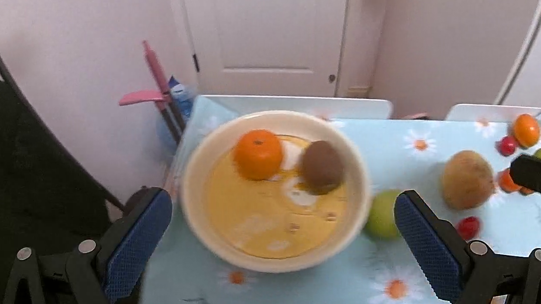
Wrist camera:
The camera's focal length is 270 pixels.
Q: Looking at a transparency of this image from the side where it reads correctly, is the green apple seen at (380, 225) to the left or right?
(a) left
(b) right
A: b
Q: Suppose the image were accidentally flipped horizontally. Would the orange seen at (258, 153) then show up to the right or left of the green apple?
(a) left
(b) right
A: b
